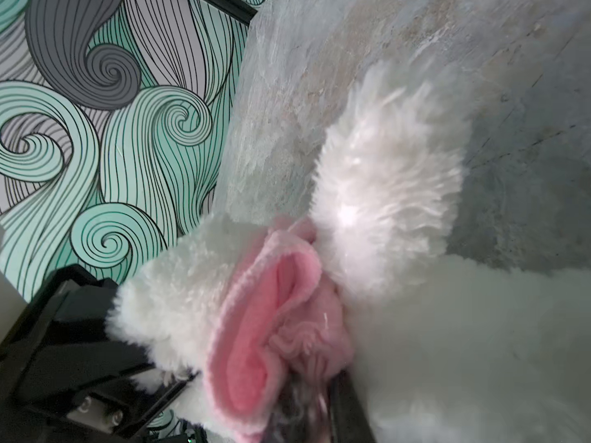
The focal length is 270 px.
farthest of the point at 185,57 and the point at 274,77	the point at 185,57
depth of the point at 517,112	13.2 centimetres
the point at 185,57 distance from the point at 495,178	68.7 centimetres
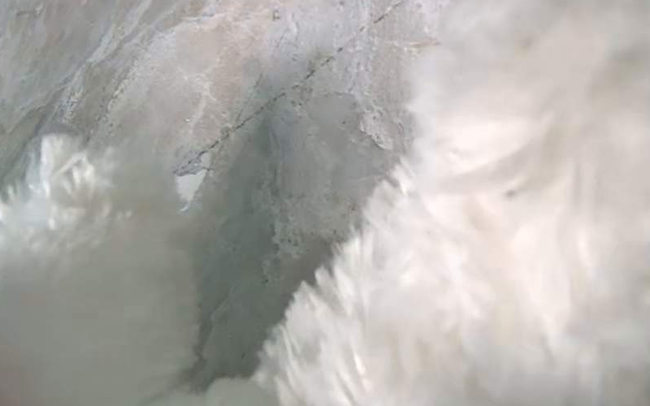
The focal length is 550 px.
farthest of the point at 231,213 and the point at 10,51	the point at 10,51
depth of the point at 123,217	13.9 centimetres
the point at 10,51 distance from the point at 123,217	25.8 centimetres
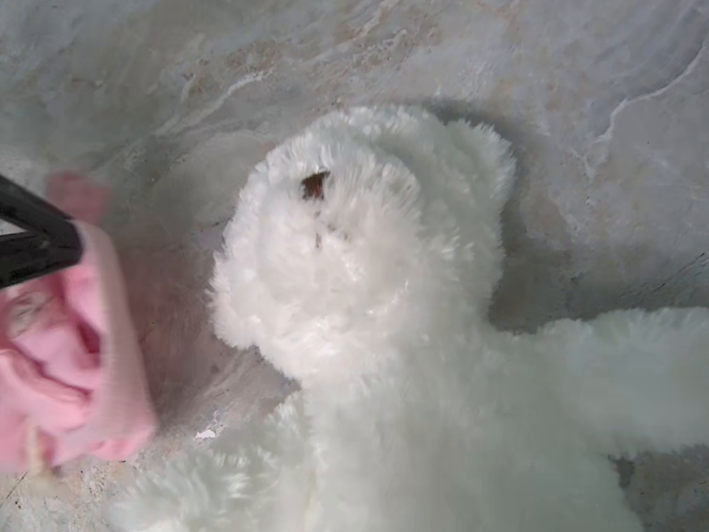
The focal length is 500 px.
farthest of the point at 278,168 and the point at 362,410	the point at 278,168
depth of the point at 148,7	40.1 centimetres
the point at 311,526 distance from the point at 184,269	18.4 centimetres
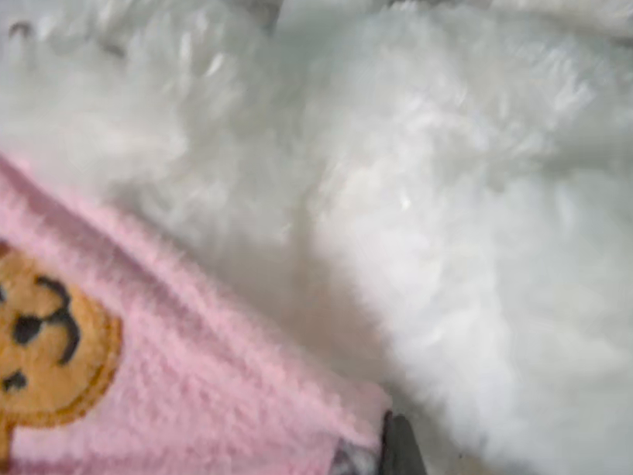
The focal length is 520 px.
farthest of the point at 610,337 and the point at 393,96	the point at 393,96
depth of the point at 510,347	8.2 centimetres
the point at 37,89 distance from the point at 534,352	9.2 centimetres
